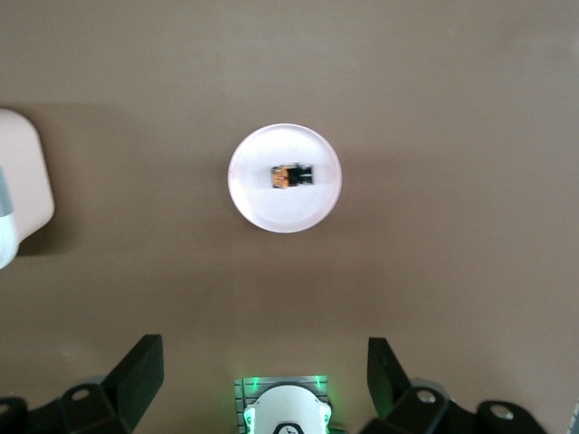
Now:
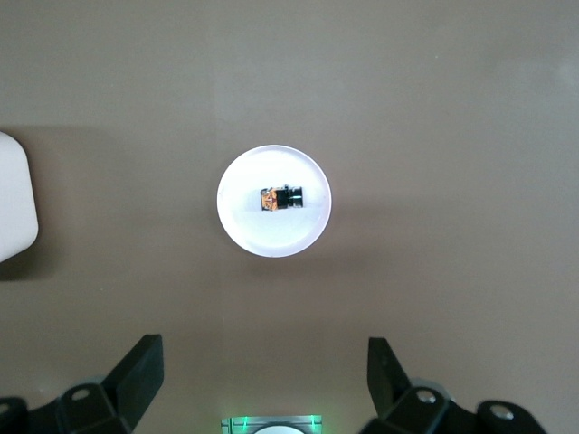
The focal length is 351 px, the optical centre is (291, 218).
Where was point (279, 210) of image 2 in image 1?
[289, 187]
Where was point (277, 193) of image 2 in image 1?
[288, 171]
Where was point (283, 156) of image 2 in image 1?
[294, 134]
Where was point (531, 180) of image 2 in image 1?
[536, 158]
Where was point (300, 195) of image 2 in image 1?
[310, 173]
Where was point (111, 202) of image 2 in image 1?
[124, 180]
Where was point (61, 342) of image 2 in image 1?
[82, 312]
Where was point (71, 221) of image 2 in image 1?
[85, 199]
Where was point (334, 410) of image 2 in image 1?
[338, 372]
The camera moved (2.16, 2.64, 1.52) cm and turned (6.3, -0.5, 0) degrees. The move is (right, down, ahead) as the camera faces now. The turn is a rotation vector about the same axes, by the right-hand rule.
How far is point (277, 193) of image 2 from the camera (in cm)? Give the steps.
In image 1: (288, 171)
Lens distortion: small
Without the rotation = (288, 171) rotated by (-6.3, 0.5, 0) degrees = (291, 210)
Disparity in y = 210 - 193 = 17 px
Pixels from centre = 210 - 218 = -8 px
Depth = (focal length × move down - pixels from centre × move ahead) / disparity = (351 × 2.64 - (-8) × 1.52) / 17 = (926.64 - (-12.16)) / 17 = 938.8 / 17 = 55.2 cm
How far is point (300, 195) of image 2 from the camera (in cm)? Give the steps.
In image 1: (310, 173)
Lens distortion: small
Without the rotation = (310, 173) rotated by (-6.3, 0.5, 0) degrees = (313, 212)
Disparity in y = 212 - 195 = 17 px
Pixels from centre = 212 - 218 = -6 px
Depth = (focal length × move down - pixels from centre × move ahead) / disparity = (351 × 2.64 - (-6) × 1.52) / 17 = (926.64 - (-9.12)) / 17 = 935.76 / 17 = 55.0 cm
